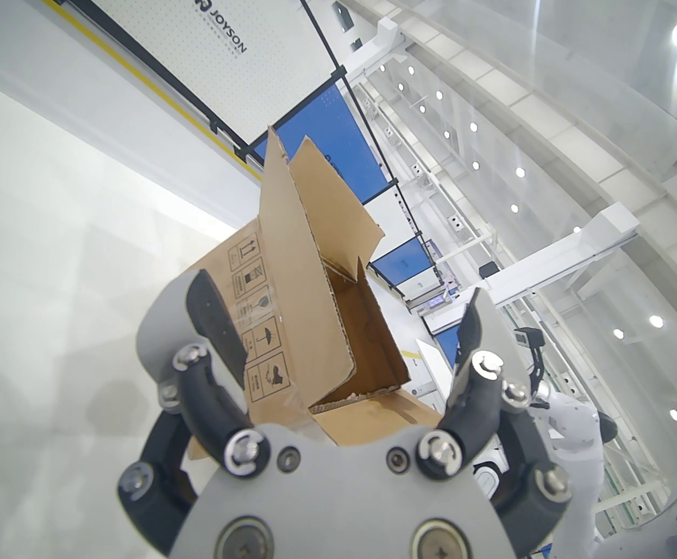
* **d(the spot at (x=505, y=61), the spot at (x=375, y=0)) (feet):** 12.1
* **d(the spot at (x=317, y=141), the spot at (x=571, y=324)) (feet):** 22.1
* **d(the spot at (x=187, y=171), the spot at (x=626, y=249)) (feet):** 21.0
